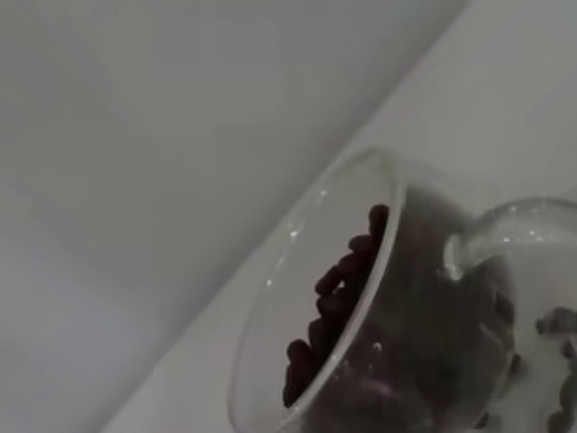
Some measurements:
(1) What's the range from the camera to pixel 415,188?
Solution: 29.5 cm
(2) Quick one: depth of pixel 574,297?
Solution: 30.6 cm
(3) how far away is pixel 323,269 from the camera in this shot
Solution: 35.0 cm
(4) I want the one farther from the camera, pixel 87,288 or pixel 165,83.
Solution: Pixel 87,288
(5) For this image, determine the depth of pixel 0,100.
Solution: 62.1 cm
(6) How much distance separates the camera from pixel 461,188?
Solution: 44.8 cm
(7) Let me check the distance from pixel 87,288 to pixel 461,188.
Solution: 33.8 cm
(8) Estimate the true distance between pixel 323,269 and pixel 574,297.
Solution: 7.8 cm
